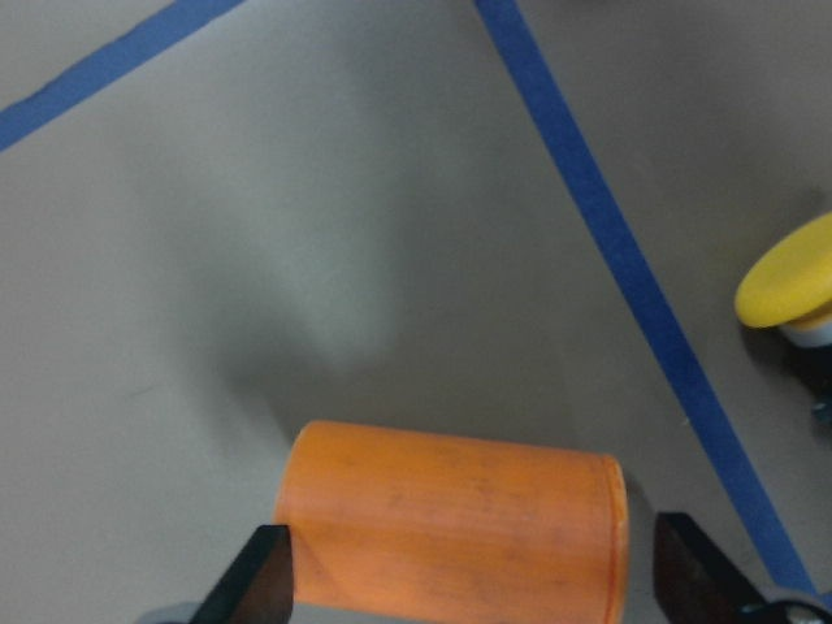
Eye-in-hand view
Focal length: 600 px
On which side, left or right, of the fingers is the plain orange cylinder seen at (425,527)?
left
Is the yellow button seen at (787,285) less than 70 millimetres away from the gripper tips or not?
no
